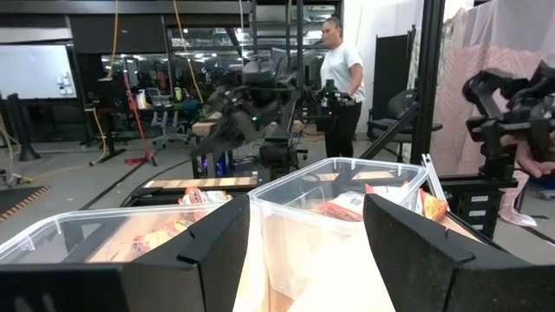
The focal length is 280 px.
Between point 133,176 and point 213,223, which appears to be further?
point 133,176

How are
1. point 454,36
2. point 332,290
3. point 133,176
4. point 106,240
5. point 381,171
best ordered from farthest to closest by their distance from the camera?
point 133,176
point 454,36
point 381,171
point 106,240
point 332,290

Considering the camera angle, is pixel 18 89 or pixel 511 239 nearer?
pixel 511 239

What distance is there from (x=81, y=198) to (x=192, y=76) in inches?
85.22

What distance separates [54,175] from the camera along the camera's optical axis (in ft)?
12.097

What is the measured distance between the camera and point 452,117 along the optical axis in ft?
8.864

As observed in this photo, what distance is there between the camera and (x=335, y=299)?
223mm

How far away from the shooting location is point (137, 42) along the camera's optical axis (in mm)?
3977

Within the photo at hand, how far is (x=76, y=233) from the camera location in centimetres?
35.6

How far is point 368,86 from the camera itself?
3.861 metres

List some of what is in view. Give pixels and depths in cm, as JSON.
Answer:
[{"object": "table", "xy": [325, 290], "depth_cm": 21.4}]

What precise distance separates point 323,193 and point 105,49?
4.583 meters

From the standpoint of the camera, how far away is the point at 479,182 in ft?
2.475

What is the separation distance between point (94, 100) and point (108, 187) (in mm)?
1694

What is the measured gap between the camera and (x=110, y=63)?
3.979m

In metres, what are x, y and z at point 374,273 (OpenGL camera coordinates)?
(0.098, -0.120, -0.292)

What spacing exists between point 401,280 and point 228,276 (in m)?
0.049

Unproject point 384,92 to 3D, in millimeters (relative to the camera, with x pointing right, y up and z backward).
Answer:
(1342, 853, -3593)
